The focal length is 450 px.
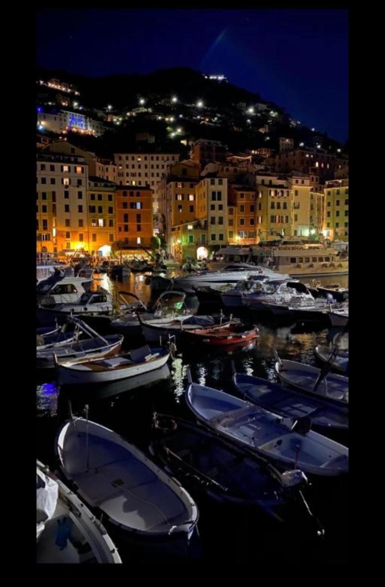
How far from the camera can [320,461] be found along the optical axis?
7977 millimetres

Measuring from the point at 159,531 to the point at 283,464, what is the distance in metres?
3.03

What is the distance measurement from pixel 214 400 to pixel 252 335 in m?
9.35

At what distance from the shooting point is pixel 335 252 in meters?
50.8

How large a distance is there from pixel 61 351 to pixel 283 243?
40098mm

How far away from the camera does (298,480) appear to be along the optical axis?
6.93 metres

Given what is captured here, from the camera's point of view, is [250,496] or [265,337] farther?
[265,337]

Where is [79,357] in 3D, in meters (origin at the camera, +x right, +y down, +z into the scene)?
(-3.90, 2.21, 15.34)

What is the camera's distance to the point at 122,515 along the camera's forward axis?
6340 millimetres

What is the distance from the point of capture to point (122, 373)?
14336 mm

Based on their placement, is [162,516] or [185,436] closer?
[162,516]

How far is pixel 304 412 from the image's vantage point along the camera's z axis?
10.7m

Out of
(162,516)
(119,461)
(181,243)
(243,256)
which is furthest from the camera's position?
(181,243)

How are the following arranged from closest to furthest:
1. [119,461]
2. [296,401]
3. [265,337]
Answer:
1. [119,461]
2. [296,401]
3. [265,337]

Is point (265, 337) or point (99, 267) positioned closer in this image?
point (265, 337)

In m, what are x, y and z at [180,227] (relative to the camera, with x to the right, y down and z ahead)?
(-1.55, -8.74, 59.12)

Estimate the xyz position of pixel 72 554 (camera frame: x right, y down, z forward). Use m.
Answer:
(-1.36, 2.97, 5.08)

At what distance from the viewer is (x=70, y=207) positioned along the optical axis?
194 feet

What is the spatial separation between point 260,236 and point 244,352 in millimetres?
43262

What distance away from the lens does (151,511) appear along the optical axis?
6391mm

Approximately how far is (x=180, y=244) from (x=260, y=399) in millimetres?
48453

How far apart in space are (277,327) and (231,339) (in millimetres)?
5558

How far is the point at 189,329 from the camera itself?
20094 mm
